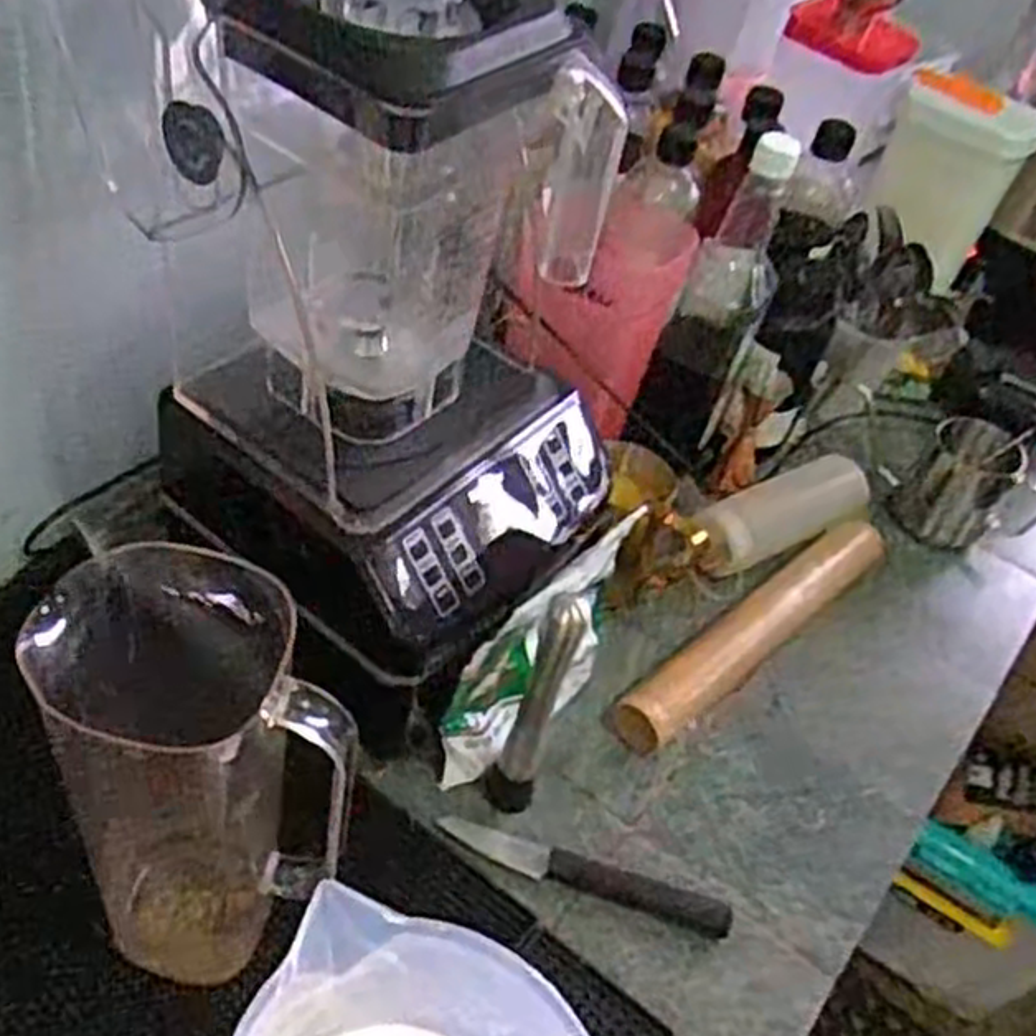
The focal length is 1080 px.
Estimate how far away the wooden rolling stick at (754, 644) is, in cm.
82.0
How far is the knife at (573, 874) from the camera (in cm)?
68.8
